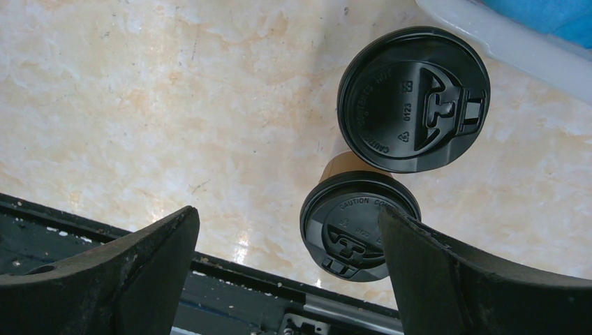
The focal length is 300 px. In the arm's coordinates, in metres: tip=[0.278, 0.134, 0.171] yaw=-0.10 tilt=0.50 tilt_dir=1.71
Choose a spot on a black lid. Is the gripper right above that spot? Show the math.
Black lid: pixel (414, 94)
Spot straight below the gripper: (311, 130)
Gap right in the image ≈ 0.065 m
Gap up in the image ≈ 0.052 m
Image right, in the arm's axes = (cos(yaw), sin(yaw)) = (cos(-0.10), sin(-0.10)) = (0.995, -0.100)
Image up, in the arm's axes = (-sin(yaw), cos(yaw)) = (0.100, 0.995)
Move = gap right * image right + gap up * image up = 0.065 * (0.995, -0.100) + 0.052 * (0.100, 0.995) = (0.070, 0.045) m
Target = tip + move = (0.278, 0.134) + (0.070, 0.045) = (0.348, 0.179) m
Length of the move = sqrt(0.070^2 + 0.045^2) = 0.083 m
Lined up (within 0.02 m)? 0.083 >= 0.02, so no
